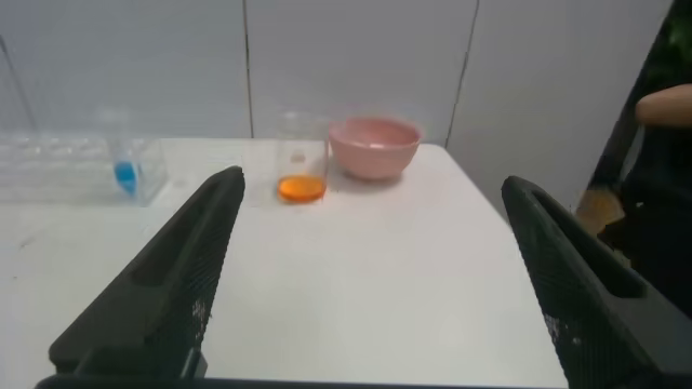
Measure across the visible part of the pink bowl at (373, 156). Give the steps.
Actual size: about 12.5 cm
Edges: (332, 148), (416, 148)
Size in pixels = 416 - 332 = 84 px
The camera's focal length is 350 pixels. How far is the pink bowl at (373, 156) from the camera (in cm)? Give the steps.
Depth = focal length * actual size / size in pixels = 350 * 12.5 / 84 = 52.1 cm
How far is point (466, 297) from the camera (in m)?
0.35
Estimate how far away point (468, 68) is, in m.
0.67
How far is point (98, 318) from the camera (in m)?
0.07
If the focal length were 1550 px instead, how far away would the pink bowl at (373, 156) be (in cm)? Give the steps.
Depth = focal length * actual size / size in pixels = 1550 * 12.5 / 84 = 230.7 cm
